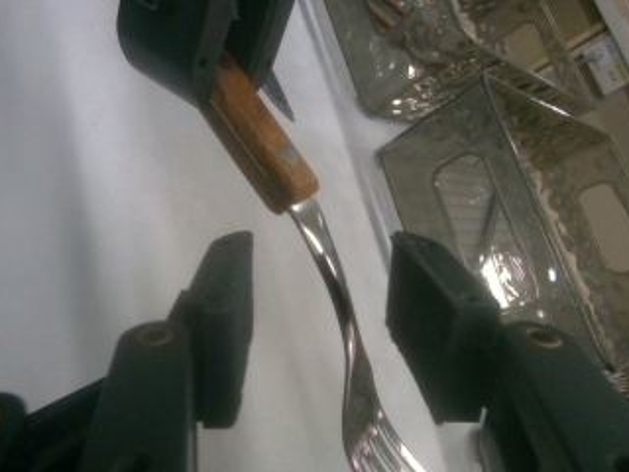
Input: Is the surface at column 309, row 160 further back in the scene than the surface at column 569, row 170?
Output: nope
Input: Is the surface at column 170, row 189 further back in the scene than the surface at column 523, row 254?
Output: nope
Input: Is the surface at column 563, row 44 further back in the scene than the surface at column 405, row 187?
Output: yep
